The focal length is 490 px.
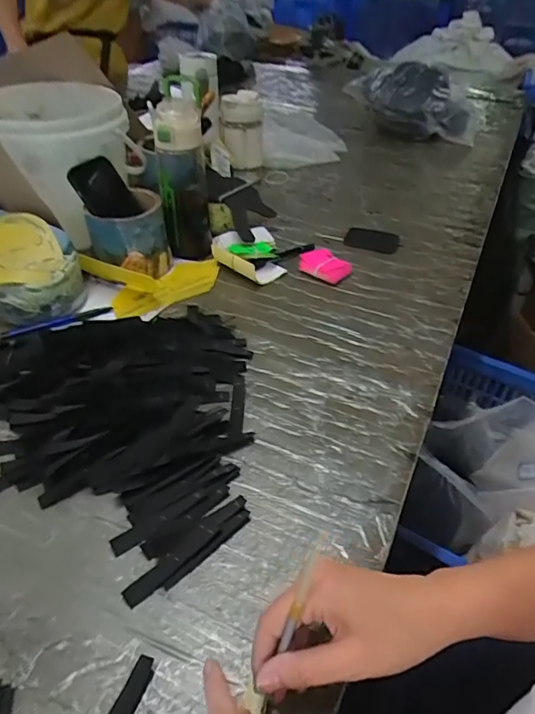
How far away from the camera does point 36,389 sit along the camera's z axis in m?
0.517

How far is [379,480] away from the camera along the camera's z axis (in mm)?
462

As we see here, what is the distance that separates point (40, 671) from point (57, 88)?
0.756 meters

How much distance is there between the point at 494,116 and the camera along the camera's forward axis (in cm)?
137.2

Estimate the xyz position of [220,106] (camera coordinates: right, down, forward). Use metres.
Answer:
(-0.084, -0.452, 0.882)

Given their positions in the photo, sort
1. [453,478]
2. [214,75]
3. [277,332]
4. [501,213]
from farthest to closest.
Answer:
[501,213] > [214,75] > [277,332] > [453,478]

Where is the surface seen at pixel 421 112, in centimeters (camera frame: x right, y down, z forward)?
(35.5, -56.2, 112.4)

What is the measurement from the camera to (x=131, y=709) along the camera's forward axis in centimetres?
32.5

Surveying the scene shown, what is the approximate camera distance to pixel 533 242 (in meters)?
1.373

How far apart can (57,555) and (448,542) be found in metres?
0.503

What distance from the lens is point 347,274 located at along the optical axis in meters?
0.727

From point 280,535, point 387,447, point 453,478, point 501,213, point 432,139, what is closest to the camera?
point 280,535

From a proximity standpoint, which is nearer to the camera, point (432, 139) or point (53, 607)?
point (53, 607)

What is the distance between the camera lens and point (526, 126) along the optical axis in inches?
56.80

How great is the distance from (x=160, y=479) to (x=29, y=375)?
204 millimetres

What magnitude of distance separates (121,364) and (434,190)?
77.3 centimetres

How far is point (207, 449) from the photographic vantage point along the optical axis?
0.472 metres

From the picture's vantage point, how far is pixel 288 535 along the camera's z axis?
42.1cm

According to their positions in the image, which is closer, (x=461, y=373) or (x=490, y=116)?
(x=461, y=373)

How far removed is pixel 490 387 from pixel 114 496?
70.1cm

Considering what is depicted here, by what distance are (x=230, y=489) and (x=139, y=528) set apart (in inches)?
3.38

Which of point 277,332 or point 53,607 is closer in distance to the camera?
point 53,607

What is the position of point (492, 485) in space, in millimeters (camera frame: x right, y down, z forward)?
(332, 190, 721)
